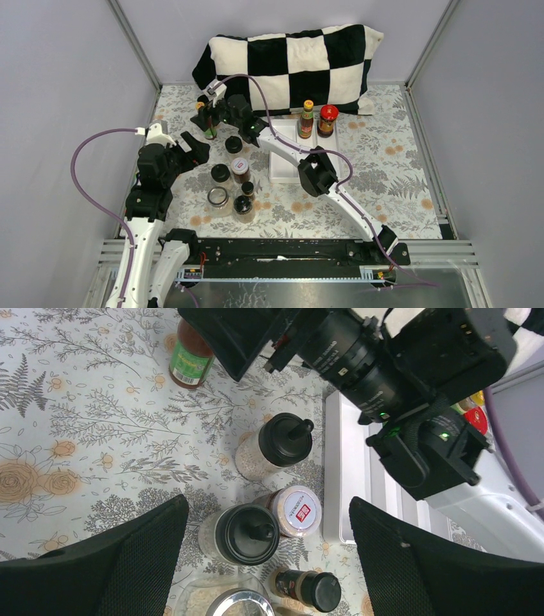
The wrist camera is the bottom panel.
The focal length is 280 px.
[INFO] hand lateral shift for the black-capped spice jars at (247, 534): Left 0.023 meters
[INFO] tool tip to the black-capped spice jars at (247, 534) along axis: 0.039 meters
